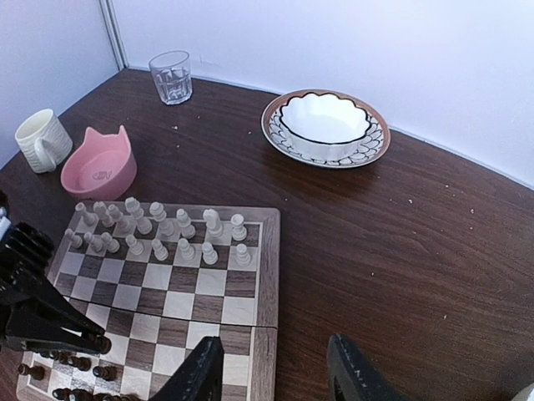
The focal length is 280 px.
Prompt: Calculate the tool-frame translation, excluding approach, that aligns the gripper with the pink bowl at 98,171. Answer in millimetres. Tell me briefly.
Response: You'd move 284 mm left and 36 mm down.

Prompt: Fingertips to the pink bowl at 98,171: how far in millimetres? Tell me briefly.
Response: The pink bowl at 98,171 is 432 mm away.

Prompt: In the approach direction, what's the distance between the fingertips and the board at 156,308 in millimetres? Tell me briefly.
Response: Roughly 129 mm.

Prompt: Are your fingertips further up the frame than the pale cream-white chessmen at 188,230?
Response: No.

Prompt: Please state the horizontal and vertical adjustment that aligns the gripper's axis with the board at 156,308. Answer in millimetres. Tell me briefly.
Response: The gripper should go 119 mm left and 120 mm down.

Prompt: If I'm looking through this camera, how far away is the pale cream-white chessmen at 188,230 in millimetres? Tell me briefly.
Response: Its depth is about 308 mm.

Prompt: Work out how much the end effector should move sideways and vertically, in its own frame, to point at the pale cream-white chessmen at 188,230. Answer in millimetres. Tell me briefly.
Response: Move 95 mm left and 69 mm down.

